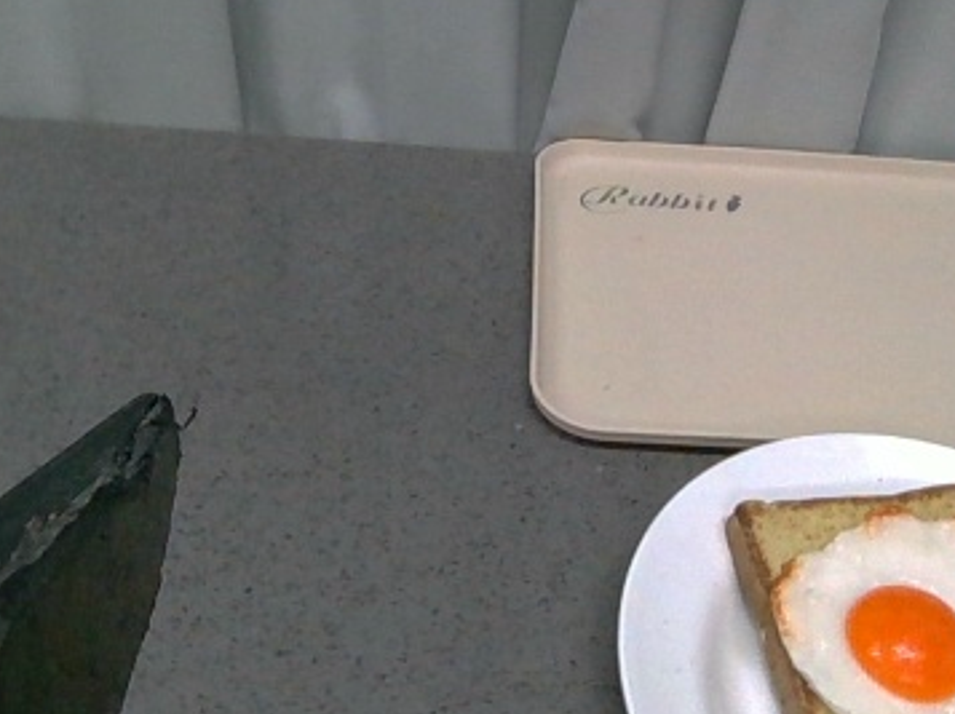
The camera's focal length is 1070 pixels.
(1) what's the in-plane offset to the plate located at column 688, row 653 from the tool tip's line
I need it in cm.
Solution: right by 5.2, down by 24.6
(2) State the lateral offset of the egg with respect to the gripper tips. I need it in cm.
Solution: right by 12.8
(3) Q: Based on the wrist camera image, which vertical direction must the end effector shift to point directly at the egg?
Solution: down
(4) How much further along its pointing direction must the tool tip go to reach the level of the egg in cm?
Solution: 15.7
